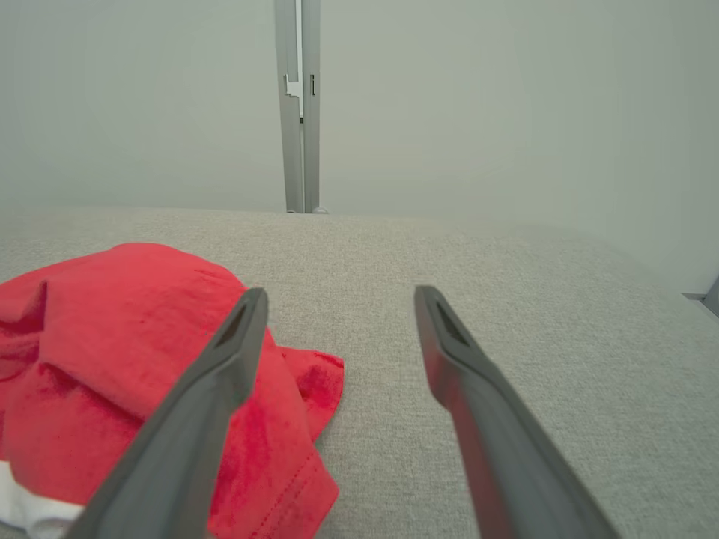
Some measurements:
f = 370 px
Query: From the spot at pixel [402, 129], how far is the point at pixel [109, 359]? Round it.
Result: 27 in
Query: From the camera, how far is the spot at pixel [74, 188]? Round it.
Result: 30 in
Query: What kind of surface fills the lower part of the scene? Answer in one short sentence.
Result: It is a flat grey surface with a fine, fabric-like texture.
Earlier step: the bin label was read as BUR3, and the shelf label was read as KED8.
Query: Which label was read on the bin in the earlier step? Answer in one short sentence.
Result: The bin label was read as BUR3.
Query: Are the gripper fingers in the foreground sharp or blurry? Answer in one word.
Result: Blurry
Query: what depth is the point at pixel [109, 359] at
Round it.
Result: 6 in
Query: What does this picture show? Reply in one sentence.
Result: Two grey gripper fingers reach over a grey surface where a crumpled red piece of fabric lies at the left, with a pale wall or panel behind.
